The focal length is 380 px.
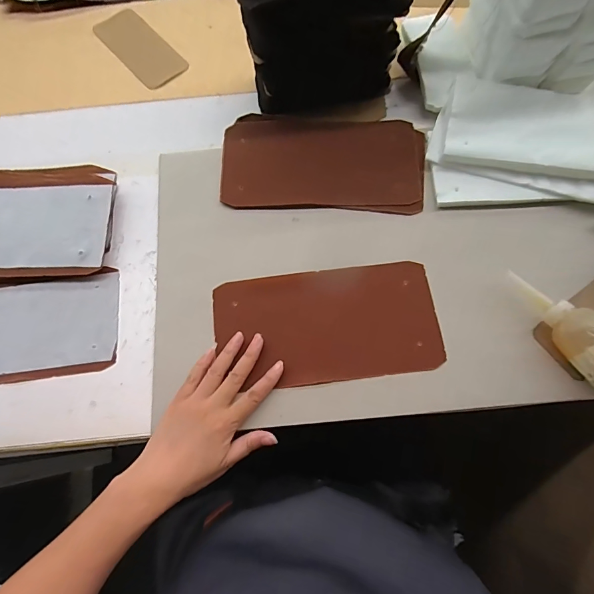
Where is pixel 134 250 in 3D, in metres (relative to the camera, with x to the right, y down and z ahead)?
(-0.202, -0.058, 0.476)

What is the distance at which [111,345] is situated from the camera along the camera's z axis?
0.437m

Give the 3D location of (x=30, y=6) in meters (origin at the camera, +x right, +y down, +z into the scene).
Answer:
(-0.415, -0.453, 0.595)

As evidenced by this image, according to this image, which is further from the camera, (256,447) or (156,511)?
(256,447)

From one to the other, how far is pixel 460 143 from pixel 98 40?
1.815 feet

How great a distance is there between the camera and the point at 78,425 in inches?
16.04

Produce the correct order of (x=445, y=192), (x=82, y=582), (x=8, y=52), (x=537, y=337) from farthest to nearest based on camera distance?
(x=8, y=52), (x=445, y=192), (x=537, y=337), (x=82, y=582)

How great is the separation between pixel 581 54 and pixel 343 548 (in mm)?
598

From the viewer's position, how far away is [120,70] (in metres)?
0.562

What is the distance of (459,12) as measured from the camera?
1.795ft

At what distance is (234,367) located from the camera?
16.41 inches

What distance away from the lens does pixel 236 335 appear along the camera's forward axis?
428 millimetres

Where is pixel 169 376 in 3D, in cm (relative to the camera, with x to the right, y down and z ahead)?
(-14.2, 8.8, 42.4)

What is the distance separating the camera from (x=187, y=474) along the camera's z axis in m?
0.357

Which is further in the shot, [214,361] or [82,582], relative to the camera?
[214,361]

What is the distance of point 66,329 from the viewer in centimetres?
44.3

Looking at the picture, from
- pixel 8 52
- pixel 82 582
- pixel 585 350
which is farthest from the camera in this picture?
pixel 8 52

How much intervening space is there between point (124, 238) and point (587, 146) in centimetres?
57.4

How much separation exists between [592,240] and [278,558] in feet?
1.587

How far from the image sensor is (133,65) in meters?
0.560

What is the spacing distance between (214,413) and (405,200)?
0.341m

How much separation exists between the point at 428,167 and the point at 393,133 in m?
0.070

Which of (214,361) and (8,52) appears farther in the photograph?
(8,52)
